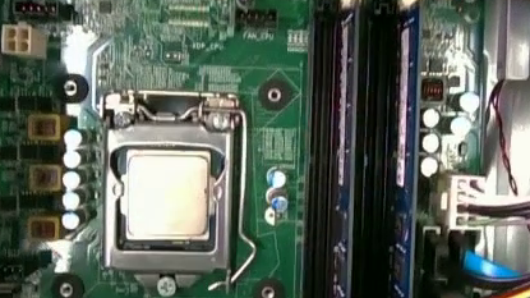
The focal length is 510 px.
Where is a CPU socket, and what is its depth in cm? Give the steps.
Location: (173, 172)
Edges: (172, 274), (174, 93)
Apparent size = sqrt((174 - 172)^2 + (274 - 93)^2) = 181 px
Physical size ≈ 6.7 cm
Depth = focal length * physical size / apparent size = 510 * 6.7 / 181 = 18.9 cm
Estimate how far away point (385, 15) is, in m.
0.182
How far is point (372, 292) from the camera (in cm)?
18.9
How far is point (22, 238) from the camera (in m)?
0.186
